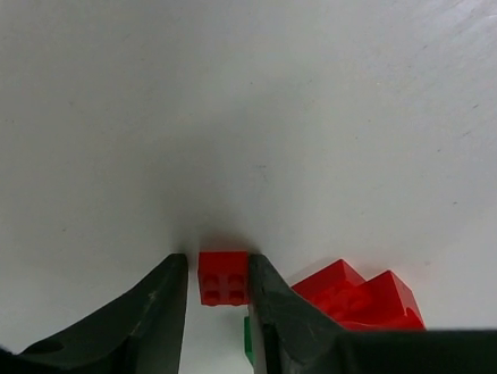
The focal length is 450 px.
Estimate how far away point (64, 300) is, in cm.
16.7
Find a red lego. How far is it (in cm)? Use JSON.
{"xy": [221, 269], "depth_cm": 14.5}
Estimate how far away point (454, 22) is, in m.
0.102
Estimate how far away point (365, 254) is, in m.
0.149
